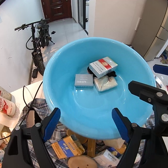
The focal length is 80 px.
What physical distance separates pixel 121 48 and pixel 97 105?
0.707ft

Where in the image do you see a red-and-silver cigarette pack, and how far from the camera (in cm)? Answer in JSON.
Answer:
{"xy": [103, 66], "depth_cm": 24.9}

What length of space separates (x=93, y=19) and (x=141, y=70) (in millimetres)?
1214

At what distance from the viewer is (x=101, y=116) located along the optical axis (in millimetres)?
228

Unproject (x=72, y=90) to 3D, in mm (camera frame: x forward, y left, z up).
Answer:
(269, 41, -21)

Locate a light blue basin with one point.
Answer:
(63, 103)

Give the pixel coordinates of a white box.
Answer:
[107,157]

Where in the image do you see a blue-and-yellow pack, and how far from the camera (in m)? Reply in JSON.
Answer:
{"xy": [67, 147], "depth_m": 0.146}

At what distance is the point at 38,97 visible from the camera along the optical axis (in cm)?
26.9

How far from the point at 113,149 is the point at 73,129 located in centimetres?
15.7

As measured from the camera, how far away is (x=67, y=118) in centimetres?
12.4

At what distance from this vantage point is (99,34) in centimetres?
119.9

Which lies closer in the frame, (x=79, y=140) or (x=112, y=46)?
(x=79, y=140)

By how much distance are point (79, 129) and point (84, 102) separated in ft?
0.462

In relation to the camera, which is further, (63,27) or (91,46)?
(63,27)

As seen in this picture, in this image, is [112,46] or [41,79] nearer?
[112,46]

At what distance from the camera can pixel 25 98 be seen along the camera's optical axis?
0.879ft

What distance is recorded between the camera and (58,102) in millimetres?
148

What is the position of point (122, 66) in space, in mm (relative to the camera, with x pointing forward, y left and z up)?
(269, -145, 68)

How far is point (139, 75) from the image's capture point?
0.211m

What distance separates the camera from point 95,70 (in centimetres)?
24.2

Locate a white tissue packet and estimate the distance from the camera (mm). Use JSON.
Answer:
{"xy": [105, 83], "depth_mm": 263}

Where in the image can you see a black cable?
(33, 98)
